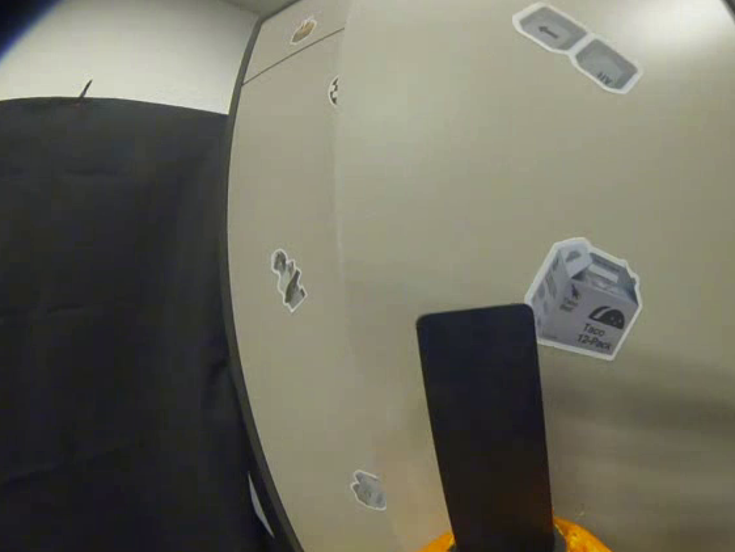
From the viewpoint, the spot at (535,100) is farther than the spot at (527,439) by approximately three centimetres.
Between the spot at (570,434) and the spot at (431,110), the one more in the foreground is the spot at (570,434).
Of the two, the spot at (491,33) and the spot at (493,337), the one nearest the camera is the spot at (493,337).
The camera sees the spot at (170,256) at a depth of sixty-six centimetres.
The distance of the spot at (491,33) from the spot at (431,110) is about five centimetres.
